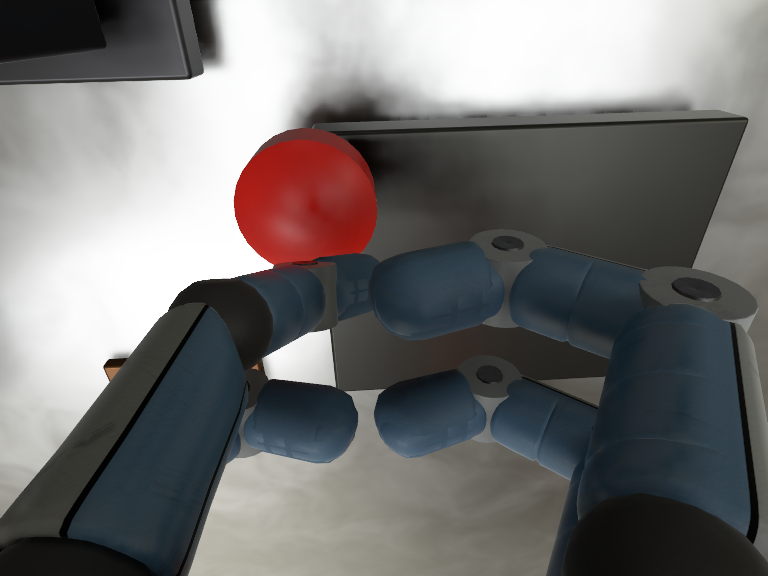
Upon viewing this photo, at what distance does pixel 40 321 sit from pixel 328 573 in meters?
0.318

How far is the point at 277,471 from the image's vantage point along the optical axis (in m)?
0.325

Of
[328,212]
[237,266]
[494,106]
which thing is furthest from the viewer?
[237,266]

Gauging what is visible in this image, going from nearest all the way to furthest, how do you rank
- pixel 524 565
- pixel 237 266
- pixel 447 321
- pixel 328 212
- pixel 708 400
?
pixel 708 400, pixel 447 321, pixel 328 212, pixel 237 266, pixel 524 565

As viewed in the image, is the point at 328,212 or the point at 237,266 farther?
the point at 237,266

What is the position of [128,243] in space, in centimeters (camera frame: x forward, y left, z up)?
(22.7, 13.0, 2.3)

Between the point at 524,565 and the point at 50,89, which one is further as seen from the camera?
the point at 524,565

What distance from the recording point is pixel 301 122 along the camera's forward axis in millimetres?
201

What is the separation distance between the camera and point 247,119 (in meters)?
0.199

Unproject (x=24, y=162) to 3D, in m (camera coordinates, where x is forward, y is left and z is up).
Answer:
(0.203, 0.164, 0.057)

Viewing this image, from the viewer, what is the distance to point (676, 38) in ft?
0.630

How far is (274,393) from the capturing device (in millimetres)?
108

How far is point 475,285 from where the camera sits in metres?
0.087

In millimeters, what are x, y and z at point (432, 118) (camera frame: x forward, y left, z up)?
(203, -22, 77)

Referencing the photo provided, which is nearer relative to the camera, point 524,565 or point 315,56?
point 315,56

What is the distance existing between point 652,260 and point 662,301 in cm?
16.4

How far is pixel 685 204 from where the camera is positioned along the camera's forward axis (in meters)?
0.200

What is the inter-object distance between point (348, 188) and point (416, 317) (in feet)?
0.250

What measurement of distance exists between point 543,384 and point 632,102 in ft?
0.532

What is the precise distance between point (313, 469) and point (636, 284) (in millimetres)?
297

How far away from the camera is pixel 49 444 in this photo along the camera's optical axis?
0.298m

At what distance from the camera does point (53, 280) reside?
0.235m

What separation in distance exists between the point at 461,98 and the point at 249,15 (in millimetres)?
94
